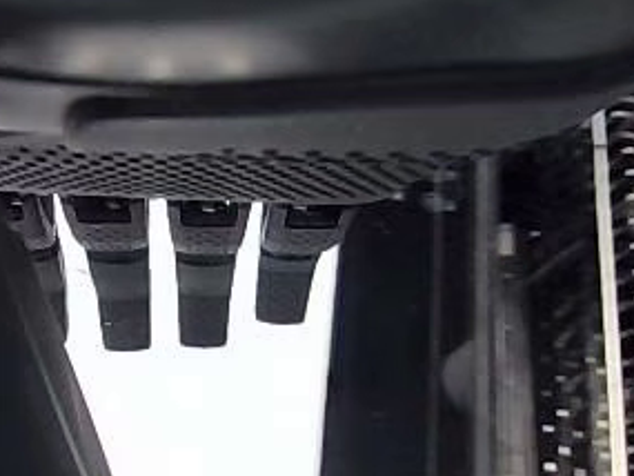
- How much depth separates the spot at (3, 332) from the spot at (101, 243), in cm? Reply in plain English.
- The spot at (101, 243) is more remote from the camera than the spot at (3, 332) by 8.6 cm.
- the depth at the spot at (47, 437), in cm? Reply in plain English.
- The estimated depth of the spot at (47, 437) from the camera is 5.9 cm.
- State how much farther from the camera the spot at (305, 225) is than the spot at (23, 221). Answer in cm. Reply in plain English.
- The front-to-back separation from the spot at (23, 221) back to the spot at (305, 225) is 3.0 cm.
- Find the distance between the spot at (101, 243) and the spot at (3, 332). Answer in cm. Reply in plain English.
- The straight-line distance between the spot at (101, 243) and the spot at (3, 332) is 8.8 cm.
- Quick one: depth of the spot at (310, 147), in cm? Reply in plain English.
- From the viewpoint of this photo, the spot at (310, 147) is 6.8 cm away.
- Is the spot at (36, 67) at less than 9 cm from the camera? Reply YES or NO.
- YES
